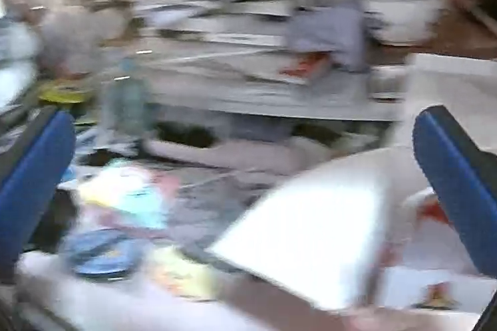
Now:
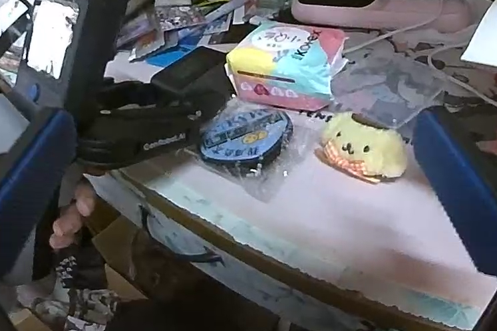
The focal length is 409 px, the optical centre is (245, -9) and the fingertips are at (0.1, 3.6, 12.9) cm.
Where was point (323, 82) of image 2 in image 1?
[156, 220]
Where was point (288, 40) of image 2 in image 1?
[132, 180]
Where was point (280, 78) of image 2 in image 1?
[123, 211]
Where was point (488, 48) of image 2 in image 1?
[239, 245]
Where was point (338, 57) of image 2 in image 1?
[174, 199]
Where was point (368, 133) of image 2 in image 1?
[187, 265]
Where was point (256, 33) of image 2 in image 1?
[107, 171]
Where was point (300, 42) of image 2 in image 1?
[142, 183]
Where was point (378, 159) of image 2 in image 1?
[193, 286]
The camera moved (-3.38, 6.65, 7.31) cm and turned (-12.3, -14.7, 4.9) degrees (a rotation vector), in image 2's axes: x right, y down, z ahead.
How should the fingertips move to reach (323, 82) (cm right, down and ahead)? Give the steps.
In image 1: (156, 220)
Lens distortion: too large to triangulate
Depth by eye ≈ 28.7 cm
Right of the camera ≈ 5.6 cm
Down from the camera ≈ 6.6 cm
Offset = (right, down, depth) - fingertips = (5.6, 6.6, 28.7) - (0.1, 3.6, 12.9) = (5.5, 3.0, 15.8) cm
Would the fingertips close on that exact spot? no
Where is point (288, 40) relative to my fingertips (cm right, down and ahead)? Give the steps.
In image 1: (132, 180)
Lens distortion: too large to triangulate
Depth by eye ≈ 32.4 cm
Right of the camera = (x - centre x) × depth / focal length = (288 - 245) × 32.4 / 409 = 3.4 cm
Down from the camera = (y - centre y) × depth / focal length = (40 - (-9)) × 32.4 / 409 = 3.9 cm
Offset = (right, down, depth) - fingertips = (3.4, 3.9, 32.4) - (0.1, 3.6, 12.9) = (3.3, 0.3, 19.5) cm
Would the fingertips close on that exact spot? no
